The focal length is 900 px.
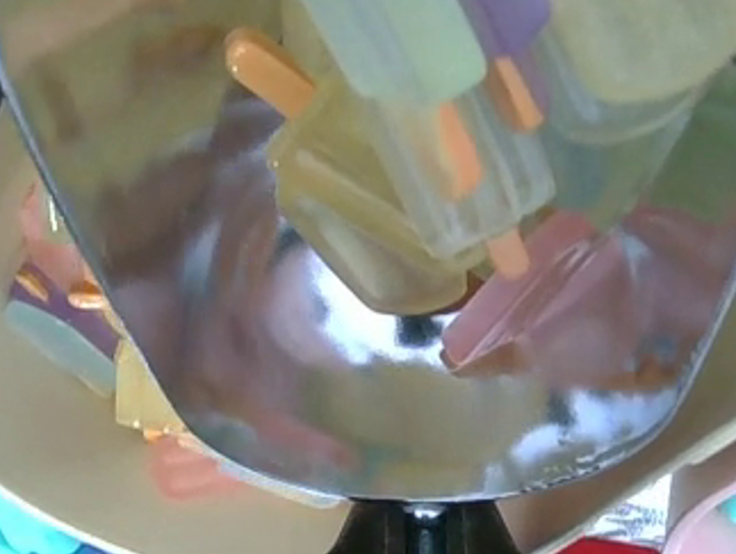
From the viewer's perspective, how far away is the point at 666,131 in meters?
0.077

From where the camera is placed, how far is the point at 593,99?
76mm

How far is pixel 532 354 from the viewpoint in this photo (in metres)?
0.096

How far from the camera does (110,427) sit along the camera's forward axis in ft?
0.617

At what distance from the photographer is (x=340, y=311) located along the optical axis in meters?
0.098

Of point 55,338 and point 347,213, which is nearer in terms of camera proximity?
point 347,213

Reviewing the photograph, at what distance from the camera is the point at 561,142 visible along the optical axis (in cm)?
8.0

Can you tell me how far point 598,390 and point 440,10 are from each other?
46mm

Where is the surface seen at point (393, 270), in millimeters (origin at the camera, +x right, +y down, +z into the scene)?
(3, -1, 91)

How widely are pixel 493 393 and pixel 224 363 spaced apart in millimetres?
30

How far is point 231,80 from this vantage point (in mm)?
84

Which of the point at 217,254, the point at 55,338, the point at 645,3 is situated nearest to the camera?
the point at 645,3

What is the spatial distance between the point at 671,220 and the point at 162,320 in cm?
5.3

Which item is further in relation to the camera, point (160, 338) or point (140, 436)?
point (140, 436)

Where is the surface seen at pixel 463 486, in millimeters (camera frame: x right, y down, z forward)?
(11, 25, 105)

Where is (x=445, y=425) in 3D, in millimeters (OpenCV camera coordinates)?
(9, 17, 102)

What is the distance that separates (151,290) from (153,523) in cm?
10.7

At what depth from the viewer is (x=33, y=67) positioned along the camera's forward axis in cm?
7.7

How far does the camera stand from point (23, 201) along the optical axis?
0.522 feet

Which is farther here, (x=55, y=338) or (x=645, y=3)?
(x=55, y=338)

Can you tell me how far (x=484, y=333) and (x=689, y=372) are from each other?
0.023 meters

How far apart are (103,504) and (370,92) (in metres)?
0.133

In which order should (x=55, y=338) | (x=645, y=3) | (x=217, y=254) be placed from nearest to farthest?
1. (x=645, y=3)
2. (x=217, y=254)
3. (x=55, y=338)
